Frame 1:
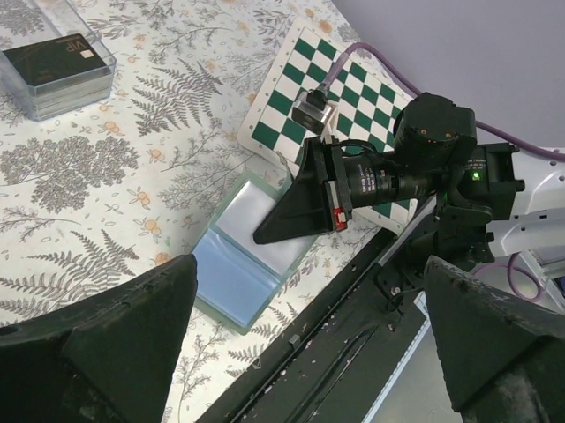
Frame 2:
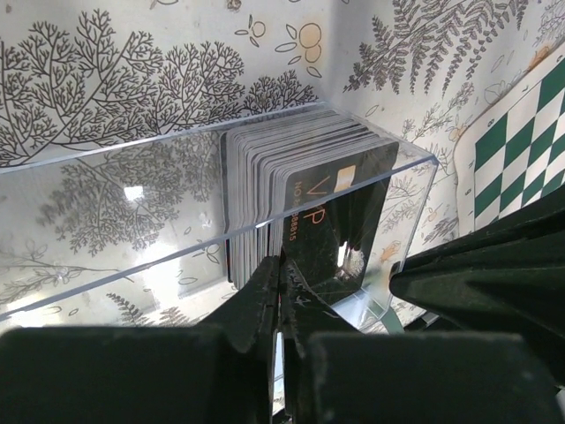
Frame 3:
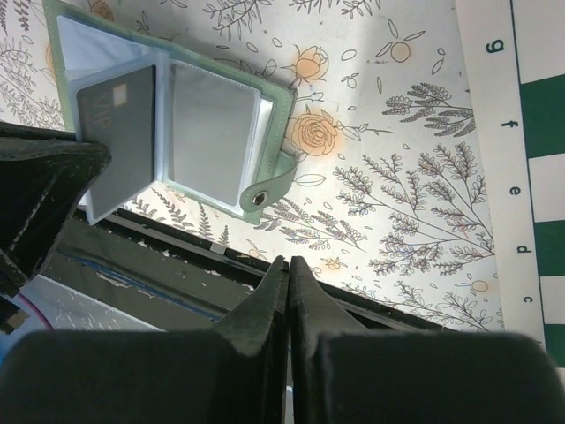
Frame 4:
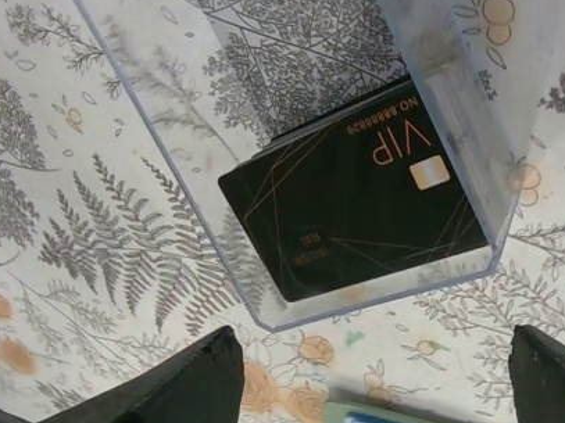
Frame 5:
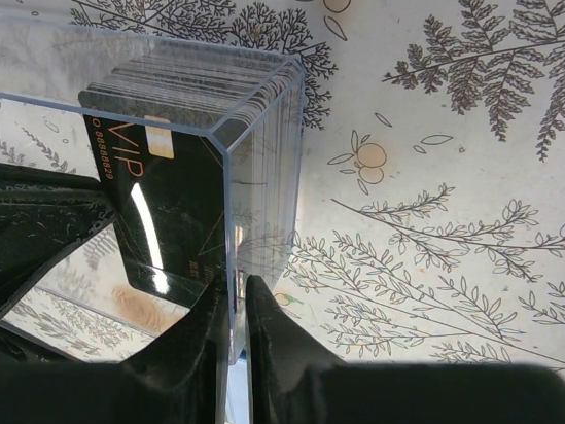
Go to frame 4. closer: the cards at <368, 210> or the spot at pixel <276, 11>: the cards at <368, 210>
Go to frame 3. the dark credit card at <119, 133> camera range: 217 mm
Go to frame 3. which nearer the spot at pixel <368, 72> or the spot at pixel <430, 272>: the spot at pixel <368, 72>
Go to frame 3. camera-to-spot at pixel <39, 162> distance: 162 mm
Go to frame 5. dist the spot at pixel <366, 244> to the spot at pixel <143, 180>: 93 mm
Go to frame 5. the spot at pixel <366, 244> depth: 184 mm
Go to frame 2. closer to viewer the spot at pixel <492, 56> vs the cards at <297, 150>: the cards at <297, 150>
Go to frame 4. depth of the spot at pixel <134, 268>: 332 mm
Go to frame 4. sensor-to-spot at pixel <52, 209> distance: 343 mm
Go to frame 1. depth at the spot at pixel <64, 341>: 74 mm
